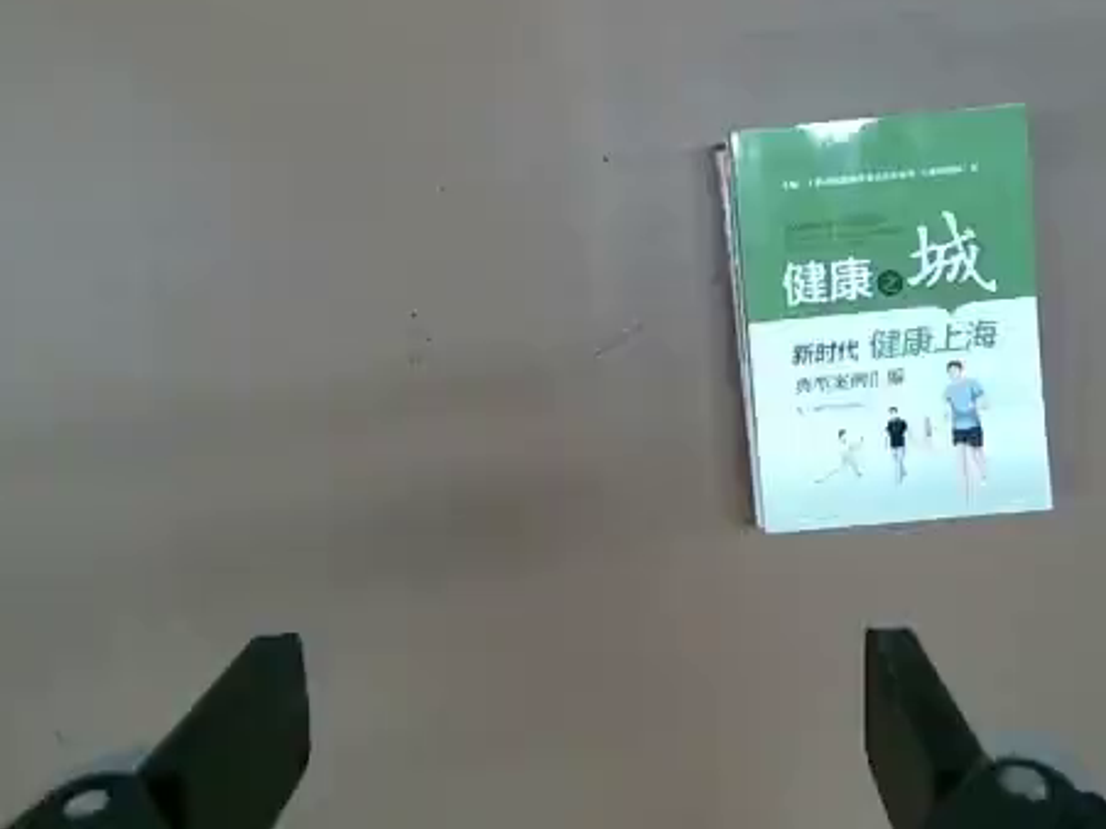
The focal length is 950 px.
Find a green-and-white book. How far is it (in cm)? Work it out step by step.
Pixel: (888, 317)
Edge pixels: (870, 119), (906, 522)
Size in the image = sqrt((906 - 870)^2 + (522 - 119)^2) = 405 px
Real size ≈ 23.9 cm
Depth = focal length * real size / size in the image = 950 * 23.9 / 405 = 56.1 cm
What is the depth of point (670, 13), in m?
0.589
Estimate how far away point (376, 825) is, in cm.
61.6
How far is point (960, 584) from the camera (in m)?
0.609
